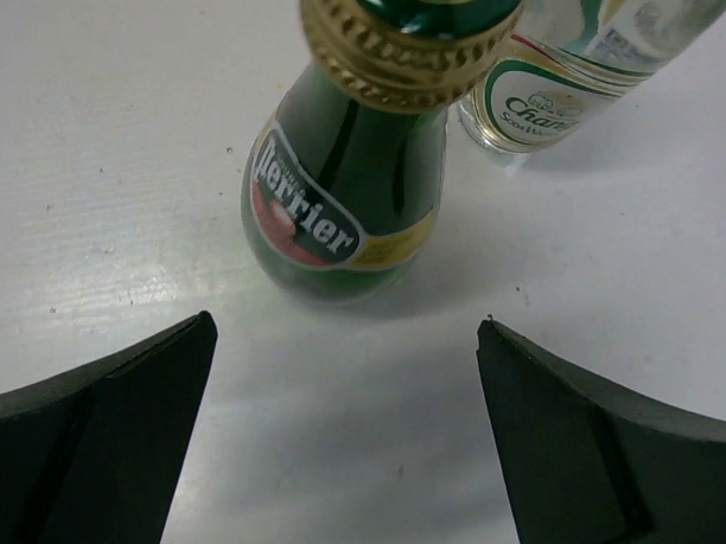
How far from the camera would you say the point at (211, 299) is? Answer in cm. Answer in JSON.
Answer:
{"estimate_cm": 22.2}
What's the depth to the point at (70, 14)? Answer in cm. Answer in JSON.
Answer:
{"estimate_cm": 22.8}
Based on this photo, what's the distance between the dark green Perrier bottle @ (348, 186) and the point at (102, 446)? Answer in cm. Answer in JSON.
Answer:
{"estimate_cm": 6.9}
